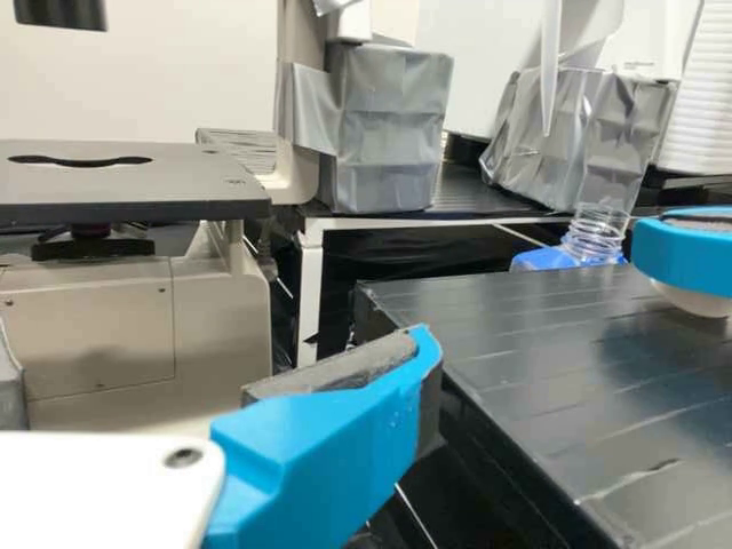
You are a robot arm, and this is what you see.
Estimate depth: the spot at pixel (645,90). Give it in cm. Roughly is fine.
41 cm
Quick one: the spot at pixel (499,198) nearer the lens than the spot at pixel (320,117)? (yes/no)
no
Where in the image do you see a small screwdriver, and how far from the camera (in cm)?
not found
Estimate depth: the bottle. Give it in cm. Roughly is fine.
33 cm
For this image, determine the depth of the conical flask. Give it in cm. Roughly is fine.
no conical flask in this image
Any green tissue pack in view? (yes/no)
no
